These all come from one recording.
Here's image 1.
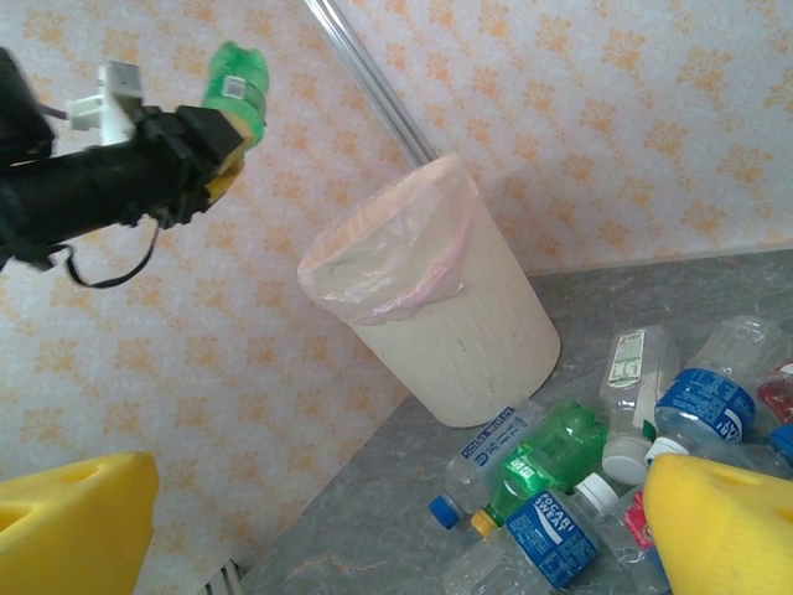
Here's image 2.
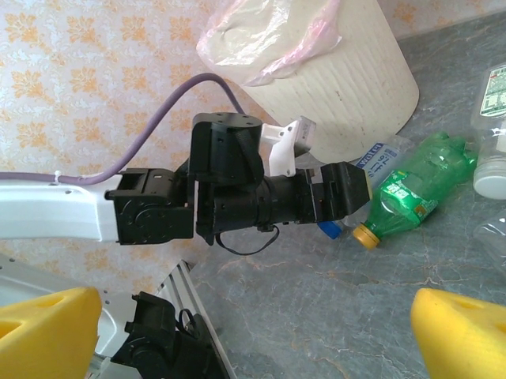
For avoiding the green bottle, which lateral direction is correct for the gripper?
left
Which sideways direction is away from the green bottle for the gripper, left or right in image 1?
left
